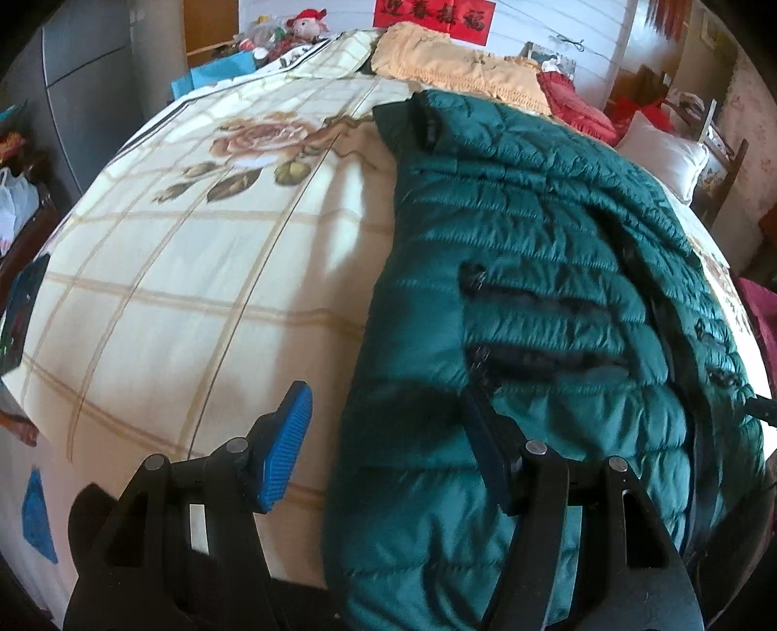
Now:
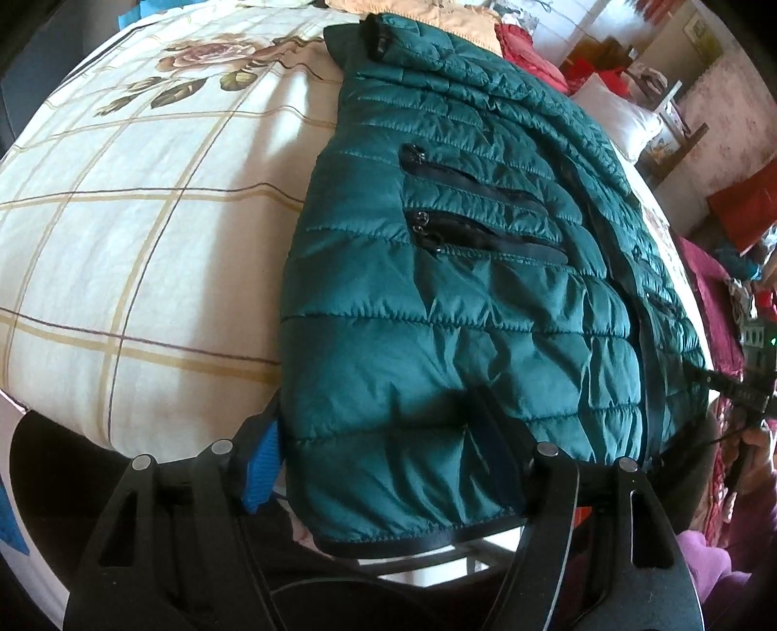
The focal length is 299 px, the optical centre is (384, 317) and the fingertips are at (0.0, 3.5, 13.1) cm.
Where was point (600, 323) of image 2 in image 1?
[654, 441]
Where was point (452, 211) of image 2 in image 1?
[512, 340]
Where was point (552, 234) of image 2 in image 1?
[614, 344]
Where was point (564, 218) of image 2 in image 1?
[627, 320]
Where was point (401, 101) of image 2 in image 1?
[458, 199]
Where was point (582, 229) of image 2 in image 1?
[644, 328]
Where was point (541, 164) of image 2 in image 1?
[603, 252]
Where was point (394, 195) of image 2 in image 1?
[453, 333]
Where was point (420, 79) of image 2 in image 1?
[475, 168]
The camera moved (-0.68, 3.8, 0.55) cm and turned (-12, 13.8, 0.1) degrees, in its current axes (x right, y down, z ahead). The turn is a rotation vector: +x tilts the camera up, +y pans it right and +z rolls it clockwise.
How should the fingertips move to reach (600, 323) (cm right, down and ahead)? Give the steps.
Same point in image 1: (654, 441)
Lens distortion: too large to triangulate
Depth ≈ 14.1 cm
Right of the camera ≈ 12.6 cm
Down from the camera ≈ 0.4 cm
Offset = (right, down, depth) − fingertips = (12.6, 0.4, 14.1) − (0.0, 3.5, 13.1) = (12.6, -3.1, 1.0) cm
Between the fingers? no
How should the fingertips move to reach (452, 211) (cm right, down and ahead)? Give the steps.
Same point in image 1: (512, 340)
Lens distortion: too large to triangulate
Depth ≈ 15.1 cm
Right of the camera ≈ 3.7 cm
Down from the camera ≈ -5.7 cm
Offset = (right, down, depth) − fingertips = (3.7, -5.7, 15.1) − (0.0, 3.5, 13.1) = (3.7, -9.2, 2.0) cm
Between the fingers? no
